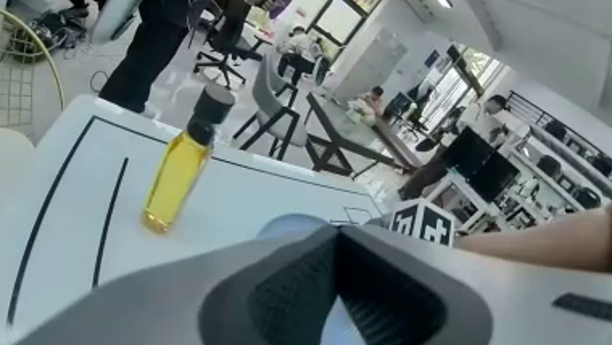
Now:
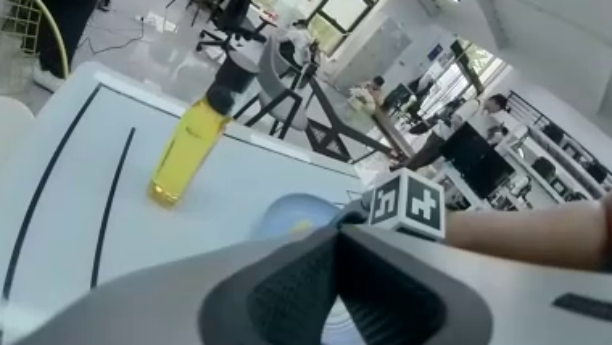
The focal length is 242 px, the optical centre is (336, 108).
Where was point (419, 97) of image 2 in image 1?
[419, 104]
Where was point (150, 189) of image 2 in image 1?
[143, 217]
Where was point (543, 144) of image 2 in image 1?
[547, 142]
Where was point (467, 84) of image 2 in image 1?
[467, 88]
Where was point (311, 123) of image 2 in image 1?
[311, 138]
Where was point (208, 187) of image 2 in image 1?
[201, 212]
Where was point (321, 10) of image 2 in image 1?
[316, 25]
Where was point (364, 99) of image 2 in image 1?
[363, 111]
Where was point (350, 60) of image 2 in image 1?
[347, 72]
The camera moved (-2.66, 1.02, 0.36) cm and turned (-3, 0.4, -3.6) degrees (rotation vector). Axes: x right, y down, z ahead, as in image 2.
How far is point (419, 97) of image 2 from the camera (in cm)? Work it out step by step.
Match in image 1: (419, 104)
Lens distortion: small
Without the rotation = (419, 104) rotated by (3, -0.4, 3.6) degrees = (418, 97)
Disparity in x = 418 − 419 = -1 px, too small to triangulate
Depth by eye ≈ 464.0 cm
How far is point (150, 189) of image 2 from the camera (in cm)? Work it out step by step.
Match in image 1: (143, 217)
Lens distortion: too large to triangulate
Depth by eye ≈ 24.6 cm
